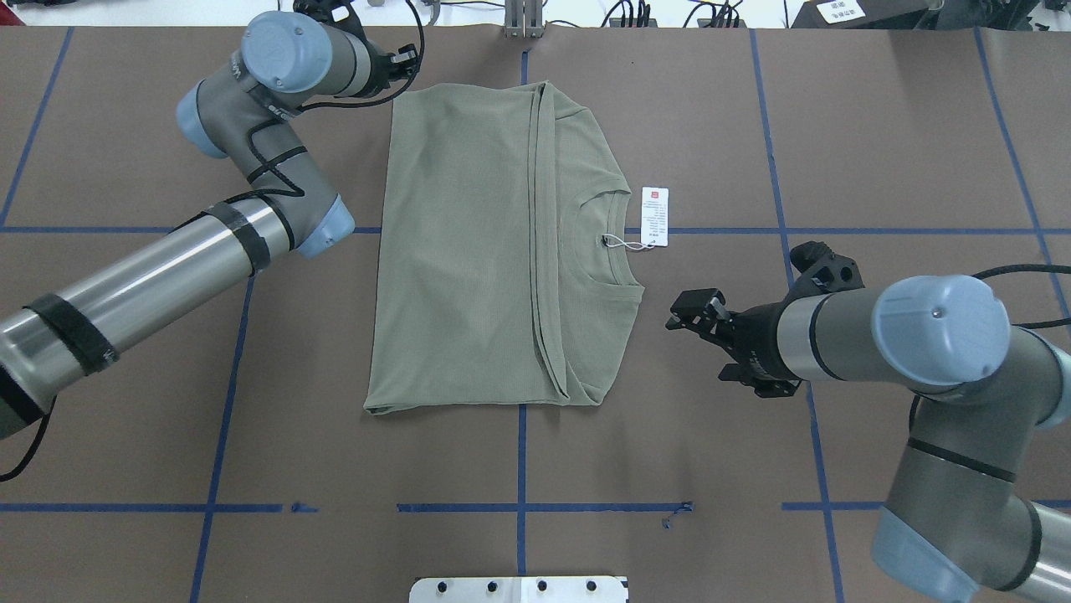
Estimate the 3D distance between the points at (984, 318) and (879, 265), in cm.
54.6
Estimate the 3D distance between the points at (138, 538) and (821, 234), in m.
1.034
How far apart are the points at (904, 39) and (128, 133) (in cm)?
133.0
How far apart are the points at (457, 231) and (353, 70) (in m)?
0.281
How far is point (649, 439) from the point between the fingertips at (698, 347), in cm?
16.6
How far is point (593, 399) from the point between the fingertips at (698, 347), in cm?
17.2
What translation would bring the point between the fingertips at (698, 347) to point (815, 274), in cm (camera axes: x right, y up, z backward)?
7.5, 8.0, 13.6
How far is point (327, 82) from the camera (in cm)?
63.6
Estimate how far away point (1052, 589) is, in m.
0.426
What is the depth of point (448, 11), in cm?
119.6
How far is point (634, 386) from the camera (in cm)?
81.8
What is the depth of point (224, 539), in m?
0.737
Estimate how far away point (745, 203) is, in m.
0.923
